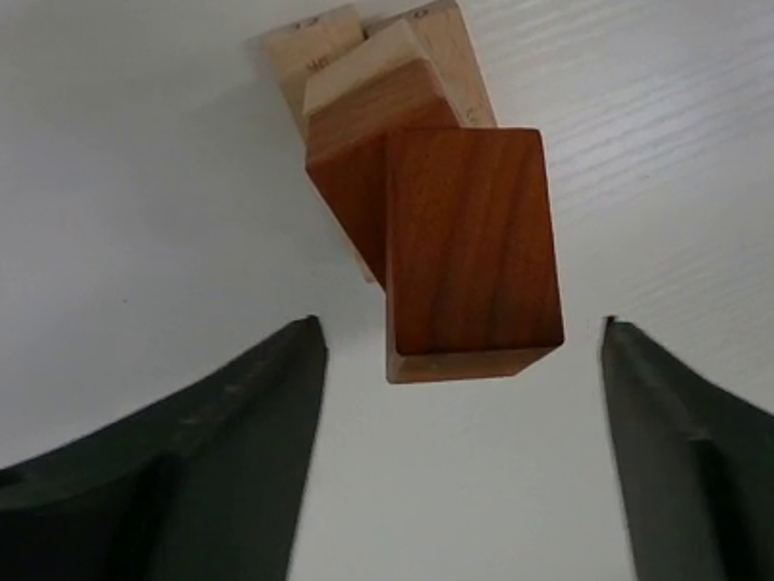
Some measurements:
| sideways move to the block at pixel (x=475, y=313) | right 0.004 m |
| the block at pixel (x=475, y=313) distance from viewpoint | 0.130 m |
